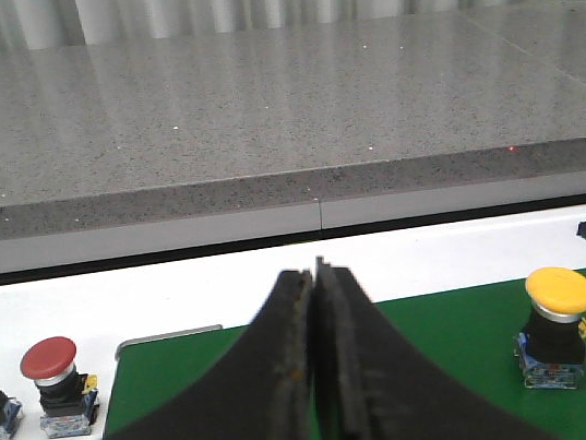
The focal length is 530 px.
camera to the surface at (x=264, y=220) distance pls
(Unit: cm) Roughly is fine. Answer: 61 cm.
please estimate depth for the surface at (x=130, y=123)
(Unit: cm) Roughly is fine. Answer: 71 cm.
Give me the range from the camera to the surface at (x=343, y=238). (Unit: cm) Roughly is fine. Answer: 62 cm.
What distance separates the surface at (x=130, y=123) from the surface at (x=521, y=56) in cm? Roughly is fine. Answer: 60 cm.
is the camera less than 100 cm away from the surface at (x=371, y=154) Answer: Yes.
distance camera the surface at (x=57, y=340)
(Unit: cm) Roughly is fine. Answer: 43 cm.
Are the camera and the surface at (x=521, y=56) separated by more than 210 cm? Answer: No.
